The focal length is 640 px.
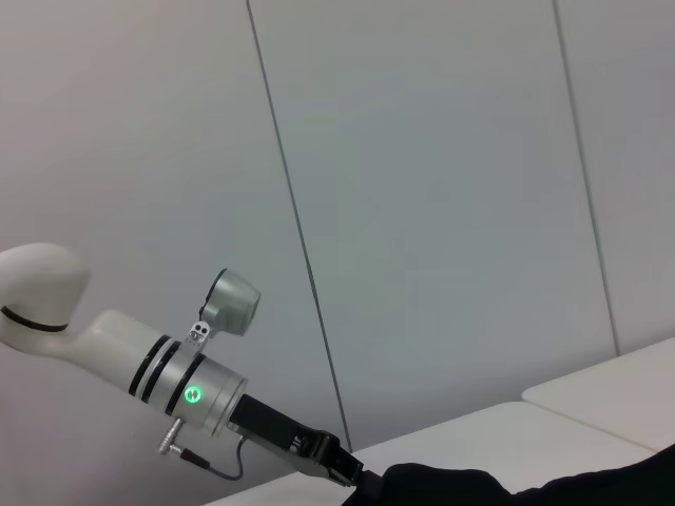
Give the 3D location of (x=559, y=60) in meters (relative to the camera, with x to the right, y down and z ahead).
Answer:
(0.290, -0.263, 0.869)

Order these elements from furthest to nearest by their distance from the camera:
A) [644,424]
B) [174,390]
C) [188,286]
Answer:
1. [188,286]
2. [644,424]
3. [174,390]

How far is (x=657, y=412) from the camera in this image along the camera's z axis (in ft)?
2.261

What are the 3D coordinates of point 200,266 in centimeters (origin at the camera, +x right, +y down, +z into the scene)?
(-17.5, 1.3, 78.2)

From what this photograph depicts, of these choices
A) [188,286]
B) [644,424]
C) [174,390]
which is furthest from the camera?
[188,286]

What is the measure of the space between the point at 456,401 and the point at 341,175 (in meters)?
0.342

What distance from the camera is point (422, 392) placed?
85.9cm

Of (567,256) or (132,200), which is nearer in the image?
(132,200)

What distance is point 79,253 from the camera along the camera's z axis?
74.9 centimetres

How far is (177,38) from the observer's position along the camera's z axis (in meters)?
0.754

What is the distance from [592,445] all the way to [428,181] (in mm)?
373

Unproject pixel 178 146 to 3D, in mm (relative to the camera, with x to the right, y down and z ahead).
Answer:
(-197, -130, 764)

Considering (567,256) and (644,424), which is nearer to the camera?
(644,424)

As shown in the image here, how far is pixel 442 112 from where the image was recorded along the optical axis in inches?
32.99

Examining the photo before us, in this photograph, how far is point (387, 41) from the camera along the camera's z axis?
814mm

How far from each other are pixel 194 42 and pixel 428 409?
0.552 metres

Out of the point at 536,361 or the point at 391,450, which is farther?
the point at 536,361

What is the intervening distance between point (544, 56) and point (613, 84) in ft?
0.360

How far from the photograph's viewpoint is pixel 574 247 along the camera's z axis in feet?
2.940

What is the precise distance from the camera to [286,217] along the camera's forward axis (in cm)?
80.1

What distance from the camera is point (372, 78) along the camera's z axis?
81.3 centimetres

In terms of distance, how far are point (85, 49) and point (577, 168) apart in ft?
2.112

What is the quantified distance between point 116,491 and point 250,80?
1.727ft
